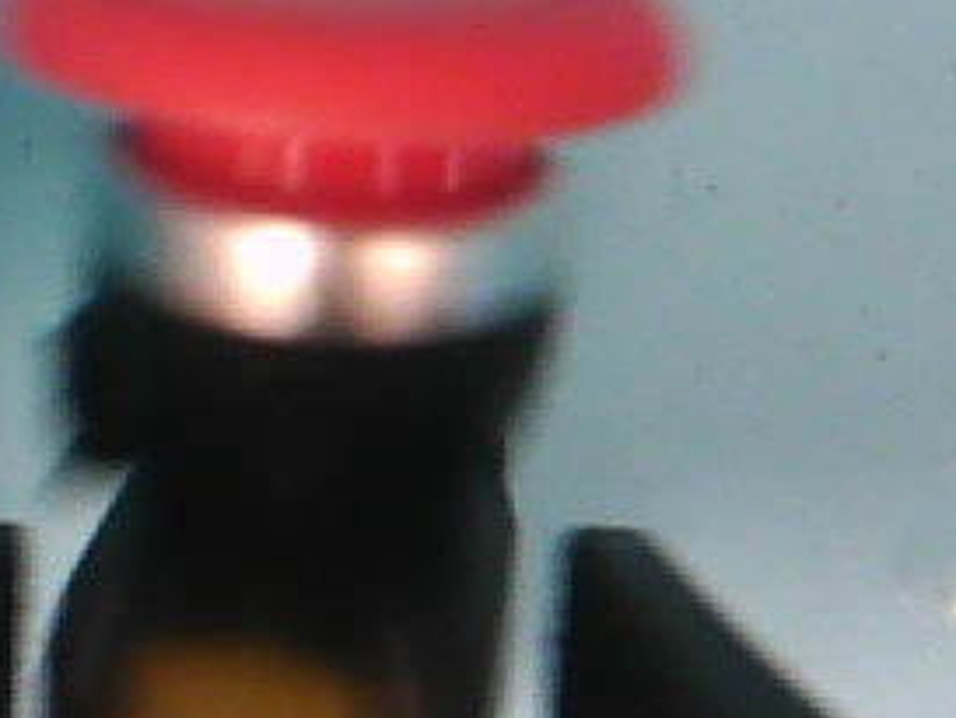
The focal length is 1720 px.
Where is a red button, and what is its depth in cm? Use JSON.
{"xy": [334, 33], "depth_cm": 14.3}
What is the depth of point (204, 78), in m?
0.14
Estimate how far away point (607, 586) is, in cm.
10.4
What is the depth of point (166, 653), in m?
0.11
